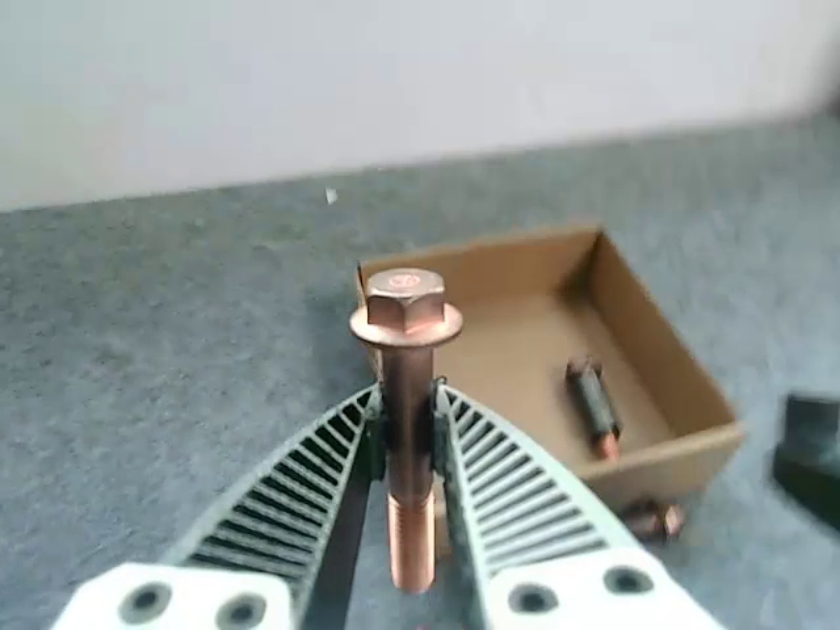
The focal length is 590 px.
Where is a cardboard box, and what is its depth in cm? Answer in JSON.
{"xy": [544, 298], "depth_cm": 39.1}
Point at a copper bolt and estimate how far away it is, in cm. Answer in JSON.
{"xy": [407, 318], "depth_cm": 11.1}
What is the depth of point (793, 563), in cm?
27.9
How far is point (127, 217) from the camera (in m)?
0.443
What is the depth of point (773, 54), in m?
0.504
